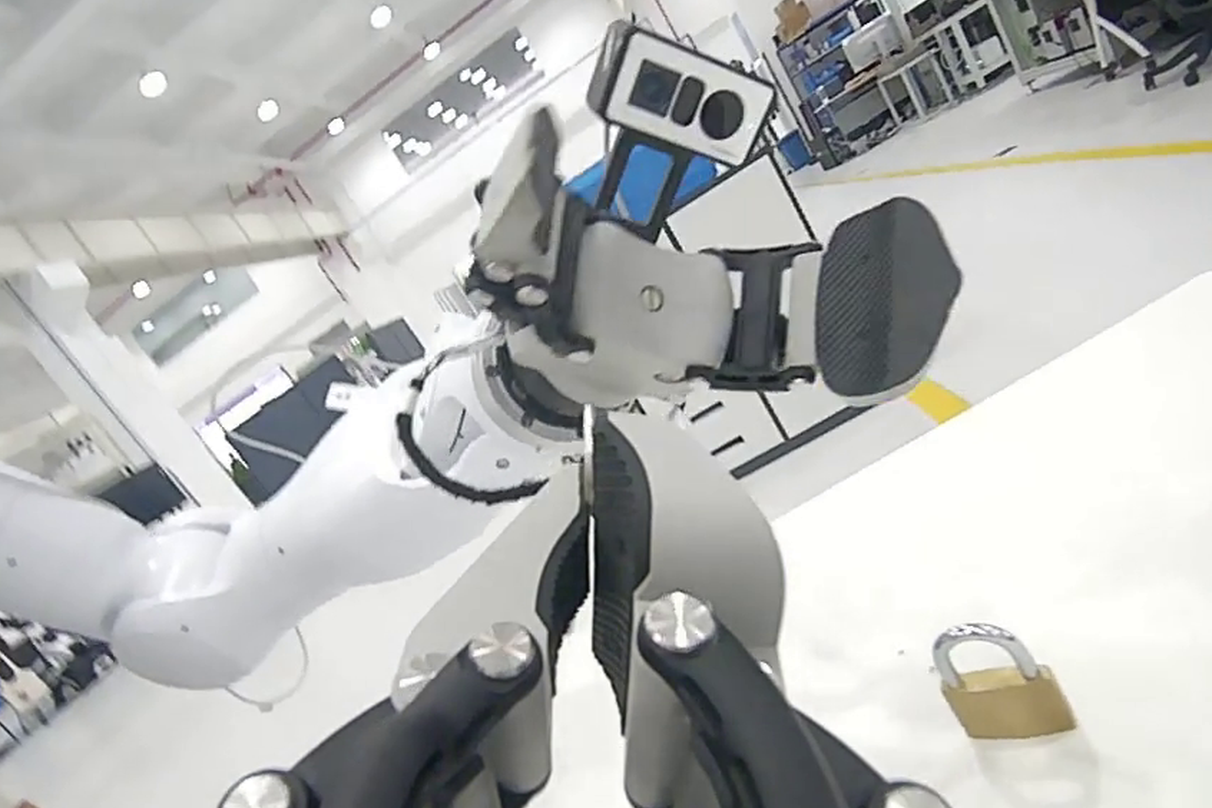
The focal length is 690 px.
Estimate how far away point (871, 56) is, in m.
5.367
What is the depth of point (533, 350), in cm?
23.6
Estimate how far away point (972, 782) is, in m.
0.286
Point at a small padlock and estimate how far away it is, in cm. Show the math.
Location: (997, 702)
Edges: (951, 708), (1038, 665)
Span in the image = sqrt((1038 - 951)^2 + (708 - 665)^2) = 97 px
Physical span ≈ 4.1 cm
Distance from the camera = focal length * physical span / span in the image = 690 * 4.1 / 97 = 29.2 cm
